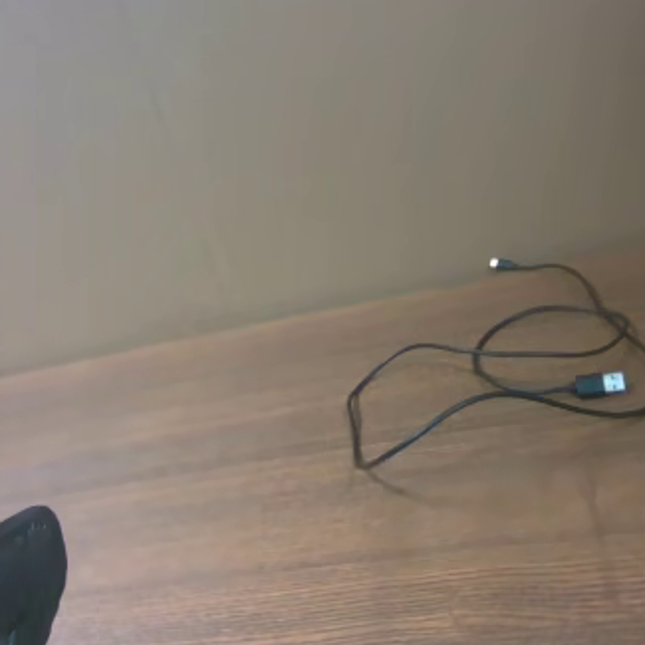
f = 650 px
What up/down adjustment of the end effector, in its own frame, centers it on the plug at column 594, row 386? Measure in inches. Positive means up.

-5.9

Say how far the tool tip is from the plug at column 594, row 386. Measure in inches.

13.9

